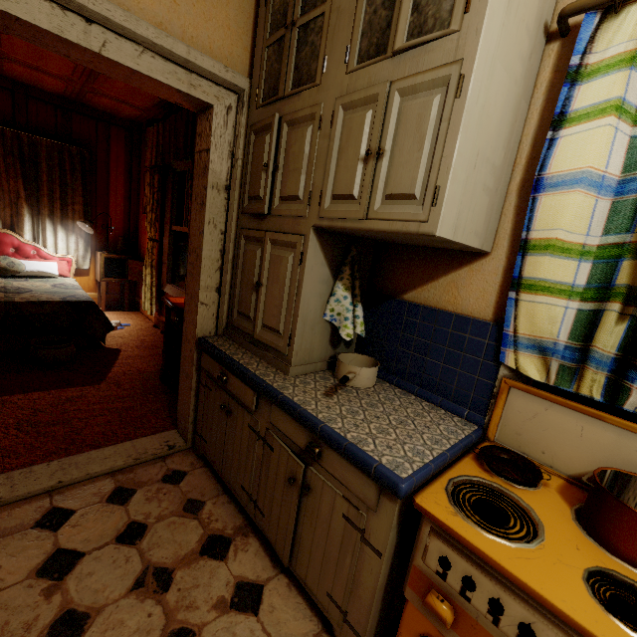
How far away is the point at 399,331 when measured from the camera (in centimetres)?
168

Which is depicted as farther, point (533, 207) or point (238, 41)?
point (238, 41)

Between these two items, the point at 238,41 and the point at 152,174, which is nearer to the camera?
the point at 238,41

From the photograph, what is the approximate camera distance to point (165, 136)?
359cm

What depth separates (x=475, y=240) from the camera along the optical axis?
122cm

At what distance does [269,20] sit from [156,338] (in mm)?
3628

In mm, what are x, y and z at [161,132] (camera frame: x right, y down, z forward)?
(-1823, -2158, 3703)

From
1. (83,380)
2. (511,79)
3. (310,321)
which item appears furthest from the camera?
(83,380)

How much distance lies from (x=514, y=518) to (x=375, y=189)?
1.16 meters

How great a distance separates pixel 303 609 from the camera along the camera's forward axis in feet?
4.31

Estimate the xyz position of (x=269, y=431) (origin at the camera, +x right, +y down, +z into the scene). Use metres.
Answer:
(-0.23, 0.52, 1.47)

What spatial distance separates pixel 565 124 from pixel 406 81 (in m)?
0.58

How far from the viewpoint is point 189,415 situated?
212 centimetres

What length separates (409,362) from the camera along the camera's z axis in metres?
1.64

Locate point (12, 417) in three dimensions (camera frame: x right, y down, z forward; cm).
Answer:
(-212, 69, 221)

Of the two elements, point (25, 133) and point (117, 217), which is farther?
point (117, 217)

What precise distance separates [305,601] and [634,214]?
190 centimetres

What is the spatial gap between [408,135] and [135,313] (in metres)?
5.31

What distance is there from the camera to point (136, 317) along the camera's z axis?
5000 mm

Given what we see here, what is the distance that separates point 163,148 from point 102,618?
4.01 metres

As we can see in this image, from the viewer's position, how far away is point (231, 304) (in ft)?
6.63

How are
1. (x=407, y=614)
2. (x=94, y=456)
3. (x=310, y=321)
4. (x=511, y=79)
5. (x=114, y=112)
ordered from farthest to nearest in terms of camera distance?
(x=114, y=112)
(x=94, y=456)
(x=310, y=321)
(x=511, y=79)
(x=407, y=614)

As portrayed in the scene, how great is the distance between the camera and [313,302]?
1578 millimetres
